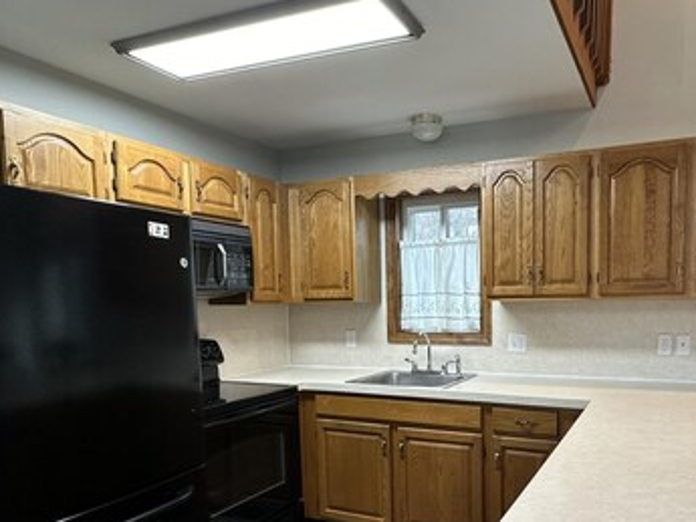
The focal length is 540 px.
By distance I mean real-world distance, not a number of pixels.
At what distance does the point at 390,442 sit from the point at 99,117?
2.13m

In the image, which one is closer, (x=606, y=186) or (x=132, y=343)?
(x=132, y=343)

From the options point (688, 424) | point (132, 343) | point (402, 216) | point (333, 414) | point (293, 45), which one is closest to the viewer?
point (688, 424)

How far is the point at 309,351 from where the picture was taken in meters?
3.92

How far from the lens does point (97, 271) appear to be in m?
1.99

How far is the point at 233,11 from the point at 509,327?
2.04 meters

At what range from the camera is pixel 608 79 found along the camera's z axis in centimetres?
290

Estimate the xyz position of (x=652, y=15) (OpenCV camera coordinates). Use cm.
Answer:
(165, -132, 284)

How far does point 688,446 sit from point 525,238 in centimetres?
150

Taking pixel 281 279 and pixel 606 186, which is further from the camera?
pixel 281 279

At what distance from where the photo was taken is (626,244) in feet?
8.04

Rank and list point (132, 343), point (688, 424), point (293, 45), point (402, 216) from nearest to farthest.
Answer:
1. point (688, 424)
2. point (132, 343)
3. point (293, 45)
4. point (402, 216)

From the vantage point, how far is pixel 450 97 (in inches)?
115

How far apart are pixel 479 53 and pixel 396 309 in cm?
168

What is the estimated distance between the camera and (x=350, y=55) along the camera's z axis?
2472 mm

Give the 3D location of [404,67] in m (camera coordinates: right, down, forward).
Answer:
(0.29, -0.85, 2.58)

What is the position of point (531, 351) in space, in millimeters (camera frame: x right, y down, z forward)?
(1094, 533, 3004)

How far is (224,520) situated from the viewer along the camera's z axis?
8.28 ft

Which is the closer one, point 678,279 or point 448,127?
point 678,279

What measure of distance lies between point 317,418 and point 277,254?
1048mm

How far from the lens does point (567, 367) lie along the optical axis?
2864 millimetres

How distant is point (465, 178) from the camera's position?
117 inches

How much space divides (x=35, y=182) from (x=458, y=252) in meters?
2.06
